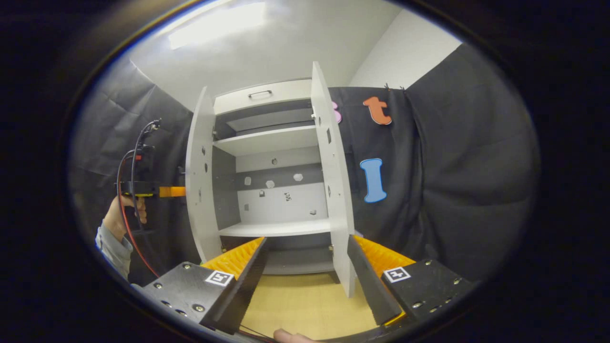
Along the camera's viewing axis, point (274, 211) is 83cm out.
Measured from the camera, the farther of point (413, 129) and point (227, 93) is point (413, 129).
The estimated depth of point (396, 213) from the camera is 80cm.
